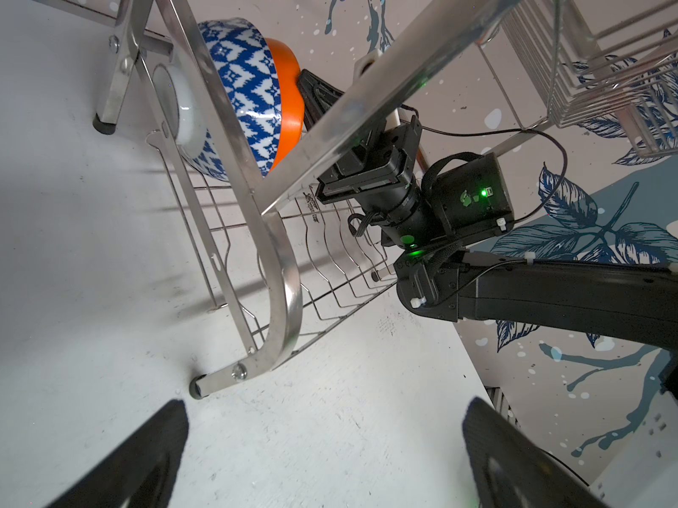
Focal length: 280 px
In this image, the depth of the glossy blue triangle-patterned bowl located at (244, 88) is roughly 179 mm.
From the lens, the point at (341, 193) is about 272 mm away.
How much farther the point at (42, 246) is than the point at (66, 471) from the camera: 26 mm.
